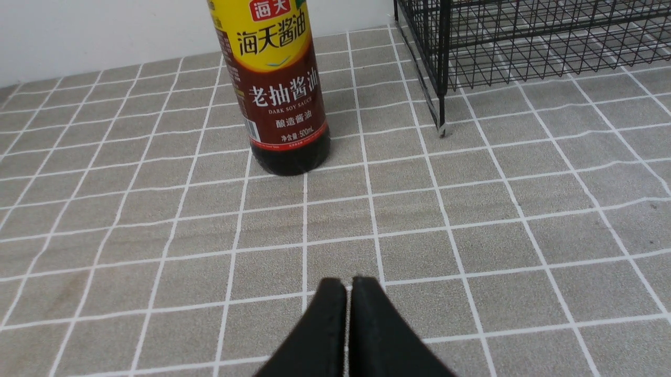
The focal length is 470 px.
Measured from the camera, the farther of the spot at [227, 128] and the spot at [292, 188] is the spot at [227, 128].
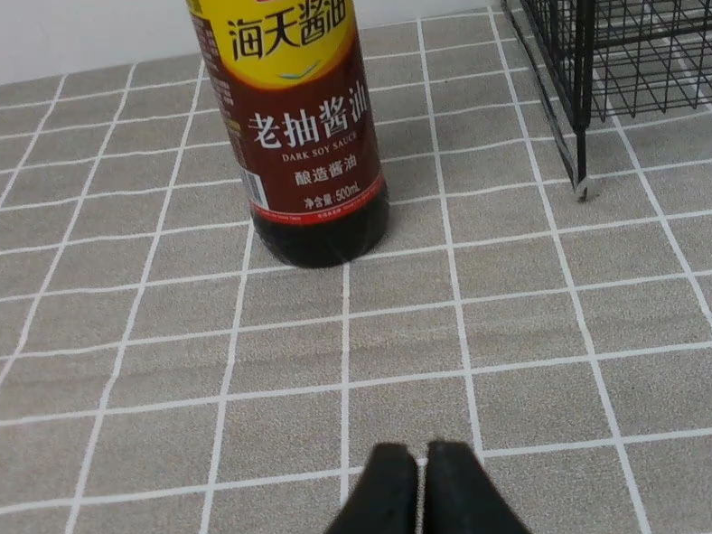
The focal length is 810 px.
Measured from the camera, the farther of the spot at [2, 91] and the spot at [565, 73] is the spot at [2, 91].
